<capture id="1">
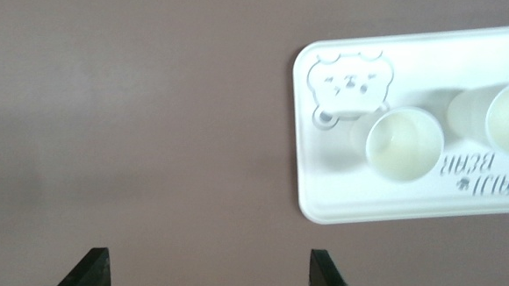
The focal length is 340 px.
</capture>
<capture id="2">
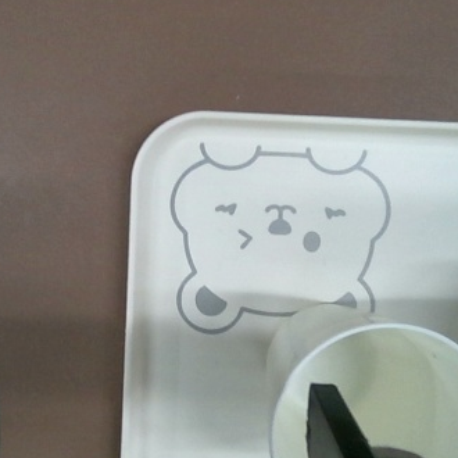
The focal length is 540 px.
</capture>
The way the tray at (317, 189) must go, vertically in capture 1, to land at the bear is up.
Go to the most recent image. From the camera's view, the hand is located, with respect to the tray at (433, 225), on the left.
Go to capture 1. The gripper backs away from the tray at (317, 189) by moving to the left.
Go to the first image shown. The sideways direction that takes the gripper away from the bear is left.
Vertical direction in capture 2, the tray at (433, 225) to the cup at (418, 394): down.
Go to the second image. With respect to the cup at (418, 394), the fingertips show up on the left side of the frame.
